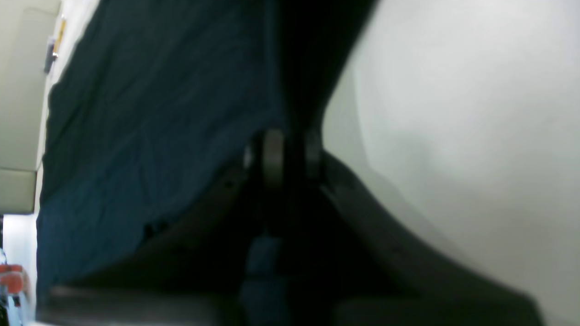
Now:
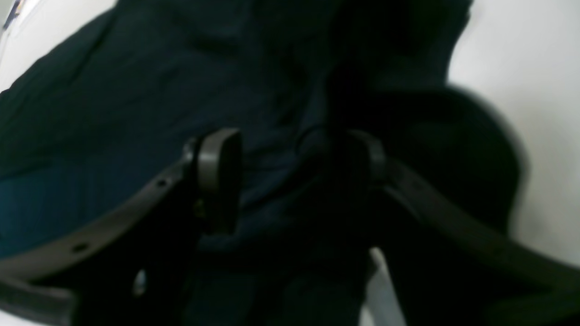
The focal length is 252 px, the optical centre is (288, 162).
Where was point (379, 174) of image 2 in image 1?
on the gripper
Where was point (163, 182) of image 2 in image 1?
on the gripper
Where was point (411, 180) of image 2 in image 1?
on the gripper
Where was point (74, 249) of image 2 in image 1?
on the gripper
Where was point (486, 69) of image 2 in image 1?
out of view
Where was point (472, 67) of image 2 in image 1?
out of view
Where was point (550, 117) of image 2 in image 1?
out of view
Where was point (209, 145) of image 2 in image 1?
moved
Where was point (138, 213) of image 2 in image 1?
on the gripper
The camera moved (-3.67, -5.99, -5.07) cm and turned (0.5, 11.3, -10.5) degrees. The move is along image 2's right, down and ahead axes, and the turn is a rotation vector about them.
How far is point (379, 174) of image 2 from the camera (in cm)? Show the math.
In image 1: it moves with the camera, so can't triangulate
Depth ≈ 8.2 cm
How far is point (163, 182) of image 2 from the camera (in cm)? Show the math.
In image 1: it moves with the camera, so can't triangulate
Depth ≈ 8.2 cm
